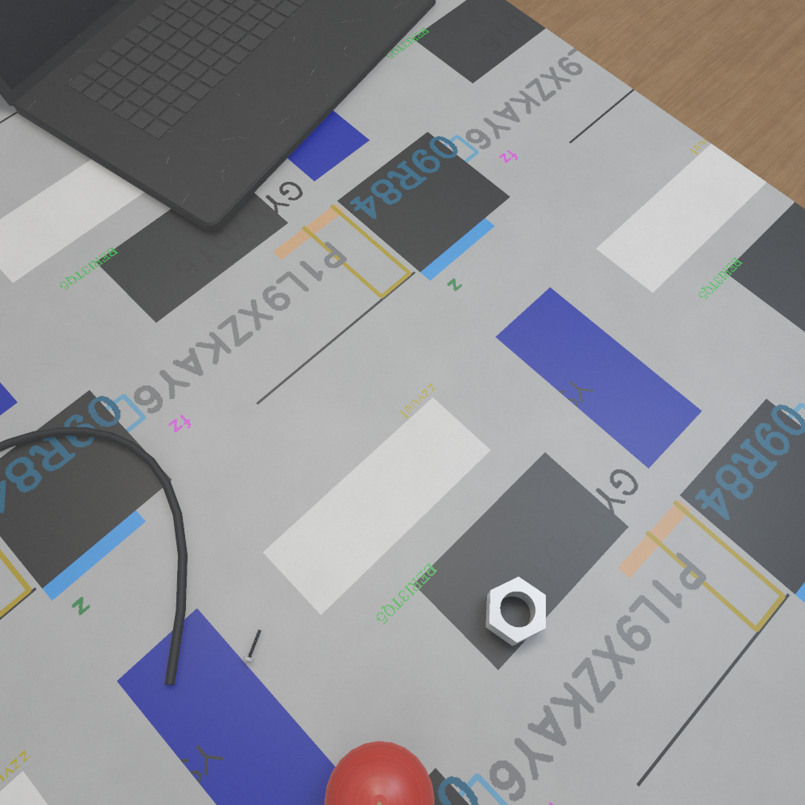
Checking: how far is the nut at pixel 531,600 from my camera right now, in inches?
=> 21.5 in
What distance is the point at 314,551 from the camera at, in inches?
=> 22.6 in
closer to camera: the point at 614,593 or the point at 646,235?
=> The point at 614,593
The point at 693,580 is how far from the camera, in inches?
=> 22.5 in
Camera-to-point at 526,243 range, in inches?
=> 27.1 in
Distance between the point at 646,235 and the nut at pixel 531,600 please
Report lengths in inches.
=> 13.6 in
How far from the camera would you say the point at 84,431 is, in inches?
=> 23.6 in
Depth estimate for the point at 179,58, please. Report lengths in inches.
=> 29.5 in
